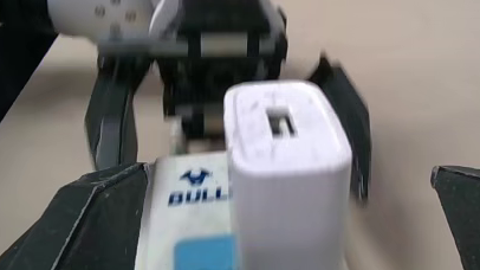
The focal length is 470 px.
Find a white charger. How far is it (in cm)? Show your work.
Position in the image: (289, 149)
Endpoints: (232, 214), (346, 206)
Apparent span = sqrt((346 - 232)**2 + (214 - 206)**2) = 114 px
Actual span ~ 2.5 cm
Distance from the camera = focal length * actual span / apparent span = 470 * 2.5 / 114 = 10.3 cm
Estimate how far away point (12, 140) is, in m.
0.265
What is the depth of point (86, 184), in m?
0.079
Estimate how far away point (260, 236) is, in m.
0.102
